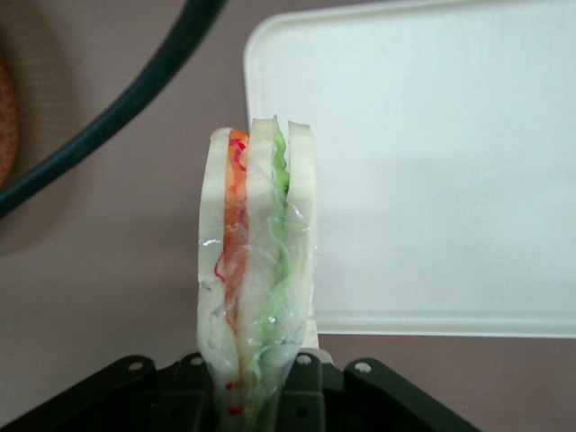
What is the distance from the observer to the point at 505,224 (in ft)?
0.93

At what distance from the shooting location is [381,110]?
0.908ft

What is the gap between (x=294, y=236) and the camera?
0.12m

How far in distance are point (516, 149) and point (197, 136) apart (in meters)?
0.26

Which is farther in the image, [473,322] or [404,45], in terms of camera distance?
[473,322]

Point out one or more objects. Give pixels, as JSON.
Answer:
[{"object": "black cable", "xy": [117, 108]}]

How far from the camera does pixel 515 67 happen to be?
25.8 cm

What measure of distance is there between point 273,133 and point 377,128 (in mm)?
170

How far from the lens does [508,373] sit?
1.029ft

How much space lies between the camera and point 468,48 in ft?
0.85

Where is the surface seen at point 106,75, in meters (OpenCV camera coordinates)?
(-0.161, -0.128, 0.305)

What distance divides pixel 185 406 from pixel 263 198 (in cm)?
6.5

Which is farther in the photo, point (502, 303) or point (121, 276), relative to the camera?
point (121, 276)

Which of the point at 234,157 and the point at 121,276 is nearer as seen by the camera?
the point at 234,157

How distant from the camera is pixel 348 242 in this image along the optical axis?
0.997 ft

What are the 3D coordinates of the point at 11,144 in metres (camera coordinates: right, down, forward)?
(-0.251, -0.069, 0.312)

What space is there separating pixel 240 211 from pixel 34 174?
21.6cm

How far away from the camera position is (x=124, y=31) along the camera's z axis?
0.965 feet
